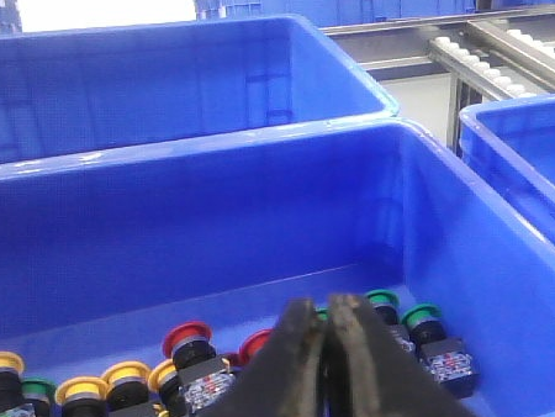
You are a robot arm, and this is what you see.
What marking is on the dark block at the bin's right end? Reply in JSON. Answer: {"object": "dark block", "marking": "pale printed label"}
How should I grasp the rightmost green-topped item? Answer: Grip its dark body, avoiding the bin wall
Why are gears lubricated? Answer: Lubrication reduces friction and wear between the gear teeth.
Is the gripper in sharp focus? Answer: No, it's blurry
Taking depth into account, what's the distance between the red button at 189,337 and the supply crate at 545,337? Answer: around 10 inches
